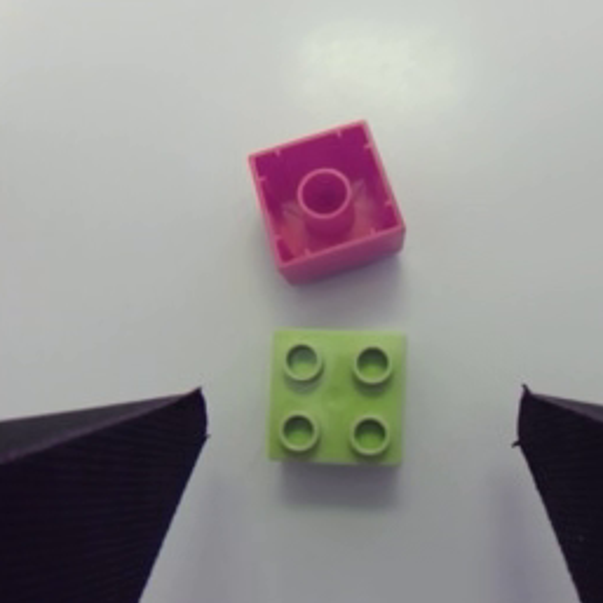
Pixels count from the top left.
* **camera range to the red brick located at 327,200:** 13.5 cm
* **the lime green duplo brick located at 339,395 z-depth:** 12.0 cm
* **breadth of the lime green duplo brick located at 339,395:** 3.0 cm
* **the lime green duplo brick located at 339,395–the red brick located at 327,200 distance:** 4.9 cm
